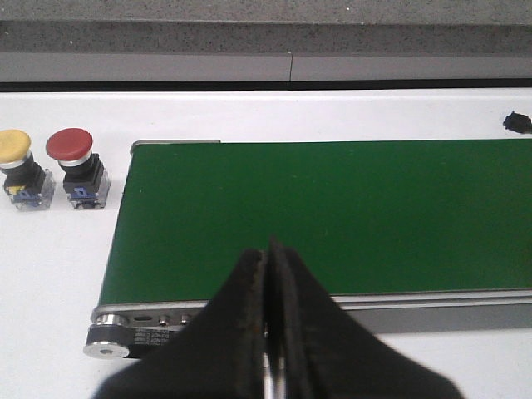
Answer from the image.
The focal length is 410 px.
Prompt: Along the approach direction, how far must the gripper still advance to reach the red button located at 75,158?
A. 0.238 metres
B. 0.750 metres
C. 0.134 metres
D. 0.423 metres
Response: A.

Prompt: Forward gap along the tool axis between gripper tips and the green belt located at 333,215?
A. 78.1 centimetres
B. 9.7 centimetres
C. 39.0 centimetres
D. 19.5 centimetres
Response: D.

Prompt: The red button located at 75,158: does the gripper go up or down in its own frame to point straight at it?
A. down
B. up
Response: A.

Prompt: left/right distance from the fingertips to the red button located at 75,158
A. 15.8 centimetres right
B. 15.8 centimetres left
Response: B.

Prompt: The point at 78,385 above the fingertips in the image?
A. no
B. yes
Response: A.

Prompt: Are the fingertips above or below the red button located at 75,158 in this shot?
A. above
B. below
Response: B.

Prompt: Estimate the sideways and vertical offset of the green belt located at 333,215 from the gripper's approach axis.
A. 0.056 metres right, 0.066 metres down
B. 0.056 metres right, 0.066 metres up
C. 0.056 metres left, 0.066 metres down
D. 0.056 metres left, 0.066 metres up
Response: A.

